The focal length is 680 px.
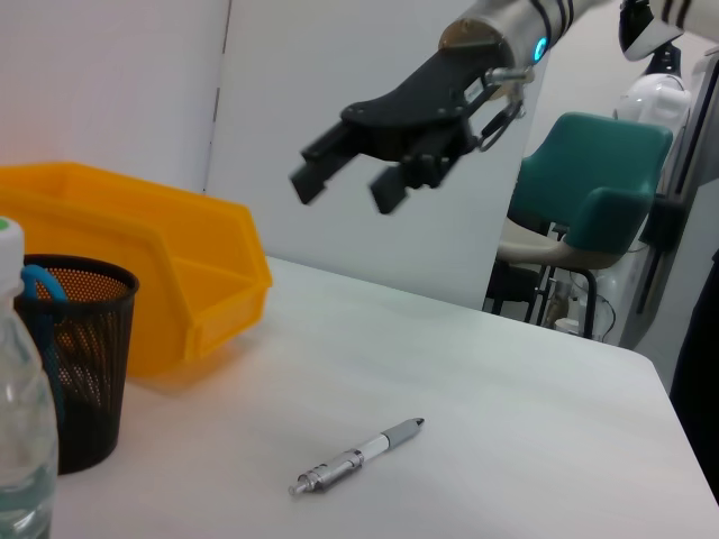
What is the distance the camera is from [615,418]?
0.617 metres

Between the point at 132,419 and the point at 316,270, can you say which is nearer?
the point at 132,419

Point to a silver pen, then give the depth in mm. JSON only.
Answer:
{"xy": [357, 455], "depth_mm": 450}

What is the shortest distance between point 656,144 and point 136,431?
1.456m

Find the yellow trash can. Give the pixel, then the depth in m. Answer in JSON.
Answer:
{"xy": [170, 258], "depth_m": 0.467}

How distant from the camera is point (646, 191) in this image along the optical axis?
157.4 centimetres

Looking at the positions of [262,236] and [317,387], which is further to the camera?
[262,236]

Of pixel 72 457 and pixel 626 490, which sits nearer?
pixel 72 457

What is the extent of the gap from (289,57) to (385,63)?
0.412ft

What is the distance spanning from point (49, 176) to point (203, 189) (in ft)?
1.125

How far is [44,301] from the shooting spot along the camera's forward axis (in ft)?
1.141

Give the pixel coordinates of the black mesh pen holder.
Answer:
[79, 383]

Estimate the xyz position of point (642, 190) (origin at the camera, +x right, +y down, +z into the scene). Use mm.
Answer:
(669, -189, 1587)

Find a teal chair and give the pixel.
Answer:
[595, 191]

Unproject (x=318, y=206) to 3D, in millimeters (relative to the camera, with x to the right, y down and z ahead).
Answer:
(-44, -89, 912)

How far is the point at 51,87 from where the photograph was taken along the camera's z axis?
603 mm

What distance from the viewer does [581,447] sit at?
545 millimetres

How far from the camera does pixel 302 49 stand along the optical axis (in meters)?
0.872

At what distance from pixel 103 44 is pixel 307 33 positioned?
0.287 m

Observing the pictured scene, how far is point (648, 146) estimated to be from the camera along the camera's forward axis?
158.4 cm

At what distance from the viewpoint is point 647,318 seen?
6.659ft
